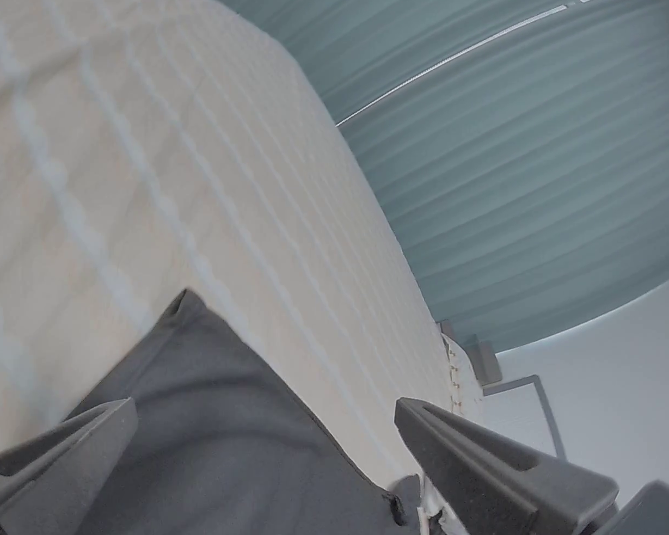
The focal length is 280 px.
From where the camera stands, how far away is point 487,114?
1.277 meters

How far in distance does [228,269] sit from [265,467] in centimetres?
17.4

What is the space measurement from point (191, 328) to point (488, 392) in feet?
5.966

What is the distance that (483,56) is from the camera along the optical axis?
1155mm

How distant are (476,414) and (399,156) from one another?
125.3 cm

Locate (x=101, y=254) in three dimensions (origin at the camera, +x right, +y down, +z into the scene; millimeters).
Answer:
(-145, -8, 138)

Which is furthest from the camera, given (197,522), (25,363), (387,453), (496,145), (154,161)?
(496,145)

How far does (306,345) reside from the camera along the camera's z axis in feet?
1.042

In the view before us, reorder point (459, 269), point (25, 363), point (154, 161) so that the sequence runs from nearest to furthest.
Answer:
point (25, 363), point (154, 161), point (459, 269)

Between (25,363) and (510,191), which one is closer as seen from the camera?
(25,363)

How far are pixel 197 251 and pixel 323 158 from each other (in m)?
0.559

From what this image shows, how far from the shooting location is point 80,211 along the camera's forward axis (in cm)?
13.1

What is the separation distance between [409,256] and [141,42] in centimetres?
161.0

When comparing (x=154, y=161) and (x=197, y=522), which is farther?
(x=154, y=161)

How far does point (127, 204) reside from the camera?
16.7 cm

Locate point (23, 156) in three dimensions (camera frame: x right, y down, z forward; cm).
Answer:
(-18.7, -7.3, 10.0)

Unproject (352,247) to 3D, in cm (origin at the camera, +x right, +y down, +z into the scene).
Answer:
(3.8, -4.1, 60.6)

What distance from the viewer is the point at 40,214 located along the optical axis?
0.106 metres

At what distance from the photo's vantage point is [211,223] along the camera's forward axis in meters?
0.245

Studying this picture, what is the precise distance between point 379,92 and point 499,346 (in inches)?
67.92

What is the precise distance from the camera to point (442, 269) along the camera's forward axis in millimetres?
1680

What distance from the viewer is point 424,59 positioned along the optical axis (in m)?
1.222

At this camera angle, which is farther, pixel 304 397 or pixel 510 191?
pixel 510 191
